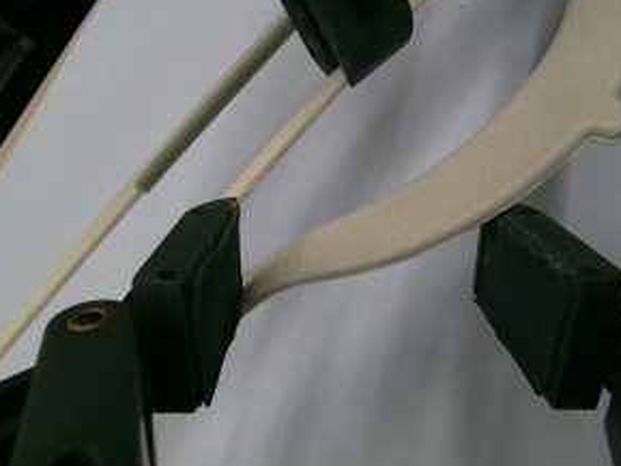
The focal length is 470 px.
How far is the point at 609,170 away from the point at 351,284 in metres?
0.10

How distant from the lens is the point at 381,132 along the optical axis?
207 millimetres

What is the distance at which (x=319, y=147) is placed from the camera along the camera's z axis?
0.729 ft

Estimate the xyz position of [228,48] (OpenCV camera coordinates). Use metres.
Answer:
(-0.053, -0.121, 0.307)

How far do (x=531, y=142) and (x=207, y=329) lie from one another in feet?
0.23

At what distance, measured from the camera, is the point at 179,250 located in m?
0.09

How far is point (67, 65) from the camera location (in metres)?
0.44

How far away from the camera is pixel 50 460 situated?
5.1 centimetres

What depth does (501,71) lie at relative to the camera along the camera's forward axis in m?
0.19

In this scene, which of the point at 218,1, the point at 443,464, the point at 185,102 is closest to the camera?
the point at 443,464

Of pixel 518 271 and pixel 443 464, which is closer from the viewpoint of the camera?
pixel 518 271

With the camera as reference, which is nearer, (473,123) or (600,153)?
(600,153)

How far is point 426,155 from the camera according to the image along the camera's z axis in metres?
0.19

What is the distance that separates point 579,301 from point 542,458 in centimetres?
7.4

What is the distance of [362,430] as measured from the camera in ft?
0.50

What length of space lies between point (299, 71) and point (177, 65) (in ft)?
0.39

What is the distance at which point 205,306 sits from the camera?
8.1 cm

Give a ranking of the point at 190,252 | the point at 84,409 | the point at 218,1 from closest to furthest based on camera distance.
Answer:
the point at 84,409, the point at 190,252, the point at 218,1

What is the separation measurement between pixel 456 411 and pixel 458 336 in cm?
2.3

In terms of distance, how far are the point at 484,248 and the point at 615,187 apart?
7.6cm

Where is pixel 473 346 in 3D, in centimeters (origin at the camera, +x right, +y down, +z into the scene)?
(5.2, 3.6, 14.5)

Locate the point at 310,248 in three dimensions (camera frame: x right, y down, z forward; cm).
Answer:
(0.0, 0.3, 10.4)

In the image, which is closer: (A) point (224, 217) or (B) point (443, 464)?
(A) point (224, 217)
